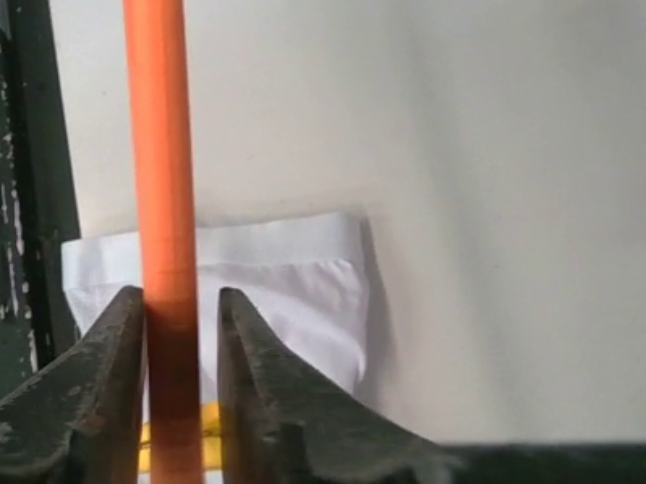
| the surface at [34, 264] depth value | 0.438 metres. |
| the surface at [470, 318] depth value | 0.423 metres. |
| the surface at [629, 421] depth value | 0.407 metres. |
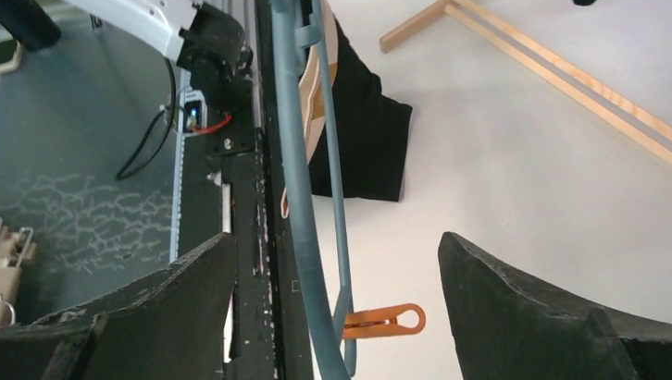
| the surface at [97, 98] depth value | 0.657 metres. |
| the surface at [105, 220] depth value | 0.546 metres. |
| the surface at [21, 30] depth value | 0.696 metres. |
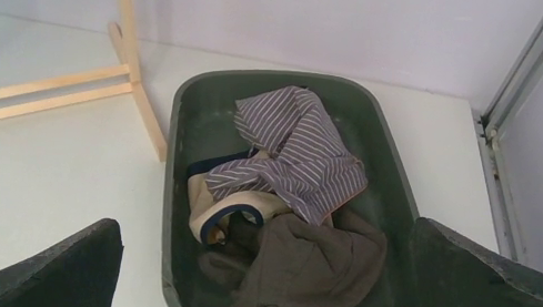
| the surface at [202, 62] depth value | 0.706 metres. |
| the surface at [540, 30] depth value | 0.620 metres. |
| the surface at [529, 263] depth value | 0.576 metres. |
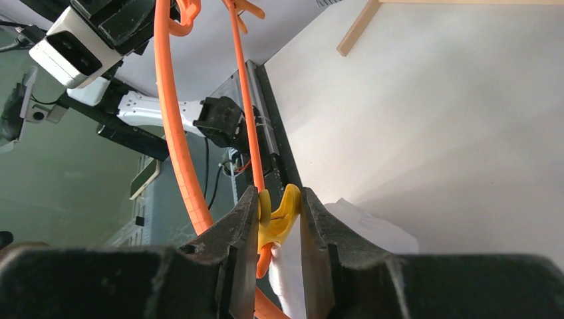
| the surface at [269, 104] depth value | 0.693 metres. |
| the surface at [342, 24] depth value | 0.633 metres. |
| the surface at [455, 105] depth value | 0.402 metres. |
